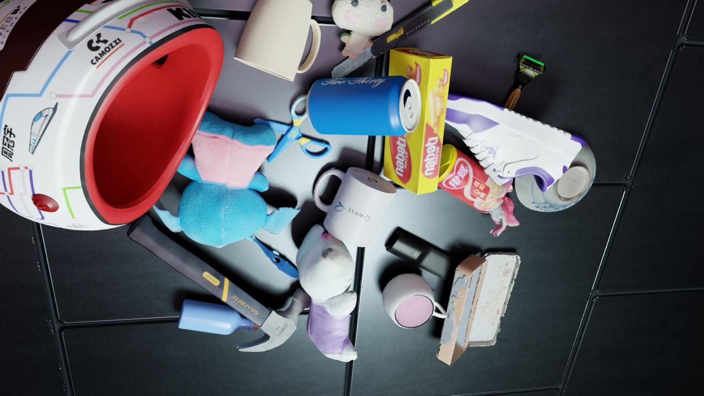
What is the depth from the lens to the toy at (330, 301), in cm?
81.7
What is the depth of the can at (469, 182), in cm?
81.8
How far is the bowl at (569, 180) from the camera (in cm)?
85.8
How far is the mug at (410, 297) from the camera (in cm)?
90.0
